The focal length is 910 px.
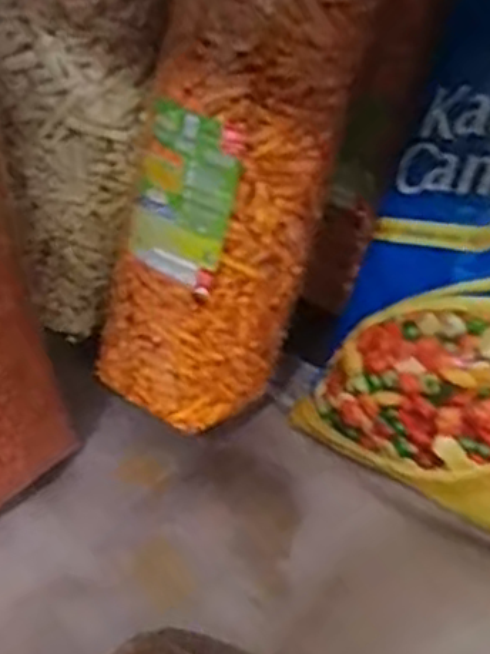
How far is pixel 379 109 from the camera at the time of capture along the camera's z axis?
2.480 ft

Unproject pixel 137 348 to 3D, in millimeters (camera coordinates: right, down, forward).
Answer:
(-87, 17, 732)

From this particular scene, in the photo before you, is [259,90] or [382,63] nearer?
[259,90]

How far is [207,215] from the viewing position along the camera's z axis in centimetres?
66.5

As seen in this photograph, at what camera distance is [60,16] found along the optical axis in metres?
0.713

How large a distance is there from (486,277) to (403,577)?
22.0 cm

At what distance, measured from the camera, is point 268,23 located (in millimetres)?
596

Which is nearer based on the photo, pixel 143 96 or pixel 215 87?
pixel 215 87

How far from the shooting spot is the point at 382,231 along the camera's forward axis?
2.240ft

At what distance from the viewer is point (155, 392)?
736mm

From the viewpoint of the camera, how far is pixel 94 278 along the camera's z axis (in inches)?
32.21

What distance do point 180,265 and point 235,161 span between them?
91mm

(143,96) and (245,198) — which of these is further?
(143,96)

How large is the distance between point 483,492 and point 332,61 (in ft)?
1.035

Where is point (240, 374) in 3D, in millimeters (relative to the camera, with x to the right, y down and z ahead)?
(-4, 37, 723)

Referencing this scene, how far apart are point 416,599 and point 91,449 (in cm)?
29.9

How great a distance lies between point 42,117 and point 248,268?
0.743 ft

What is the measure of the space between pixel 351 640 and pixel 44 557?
0.236 meters

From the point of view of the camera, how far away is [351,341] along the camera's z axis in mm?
696

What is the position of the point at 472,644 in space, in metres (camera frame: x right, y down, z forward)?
(0.155, 0.217, 0.625)

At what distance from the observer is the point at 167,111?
0.656 meters
